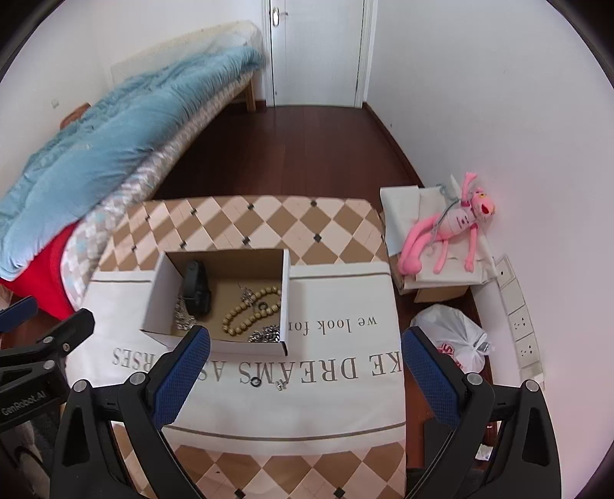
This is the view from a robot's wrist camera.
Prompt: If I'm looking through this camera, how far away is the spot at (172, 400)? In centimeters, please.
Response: 6.5 cm

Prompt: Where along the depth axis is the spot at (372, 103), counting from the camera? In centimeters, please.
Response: 172.3 cm

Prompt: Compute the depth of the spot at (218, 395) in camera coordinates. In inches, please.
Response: 10.0 in

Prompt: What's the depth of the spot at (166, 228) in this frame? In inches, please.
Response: 16.4 in

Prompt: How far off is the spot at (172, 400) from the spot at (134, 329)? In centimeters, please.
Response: 32.7 cm

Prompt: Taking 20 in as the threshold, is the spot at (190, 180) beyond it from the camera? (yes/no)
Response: yes

